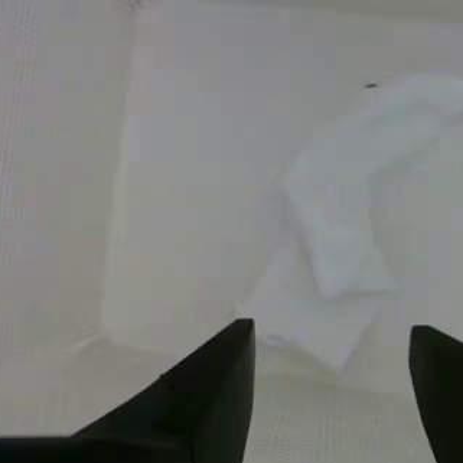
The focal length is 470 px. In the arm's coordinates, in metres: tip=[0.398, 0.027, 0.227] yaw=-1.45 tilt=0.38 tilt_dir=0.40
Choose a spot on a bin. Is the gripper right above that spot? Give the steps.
Bin: at (2, 217)
Spot straight below the gripper: (341, 292)
Gap right in the picture ≈ -0.183 m
Gap up in the picture ≈ 0.045 m
Picture right, in the arm's axes = (cos(yaw), sin(yaw)) = (cos(-1.45), sin(-1.45)) = (0.121, -0.993)
Picture up, in the arm's axes = (-sin(yaw), cos(yaw)) = (0.993, 0.121)
Move = gap right × picture right + gap up × picture up = -0.183 × (0.121, -0.993) + 0.045 × (0.993, 0.121) = (0.023, 0.187) m
Goal = tip + move = (0.398, 0.027) + (0.023, 0.187) = (0.421, 0.214) m
Length of the move = √(0.023² + 0.187²) = 0.188 m
Lined up (within 0.02 m)? 0.188 ≥ 0.02, so no
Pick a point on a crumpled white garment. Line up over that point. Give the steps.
Crumpled white garment: at (348, 230)
Spot straight below the gripper: (341, 292)
Gap right in the picture ≈ 0.004 m
Gap up in the picture ≈ 0.045 m
Picture right, in the arm's axes = (cos(yaw), sin(yaw)) = (cos(-1.45), sin(-1.45)) = (0.121, -0.993)
Picture up, in the arm's axes = (-sin(yaw), cos(yaw)) = (0.993, 0.121)
Move = gap right × picture right + gap up × picture up = 0.004 × (0.121, -0.993) + 0.045 × (0.993, 0.121) = (0.045, 0.001) m
Goal = tip + move = (0.398, 0.027) + (0.045, 0.001) = (0.443, 0.028) m
Length of the move = √(0.045² + 0.001²) = 0.045 m
Lined up before the move (within 0.02 m)? 0.045 ≥ 0.02, so no
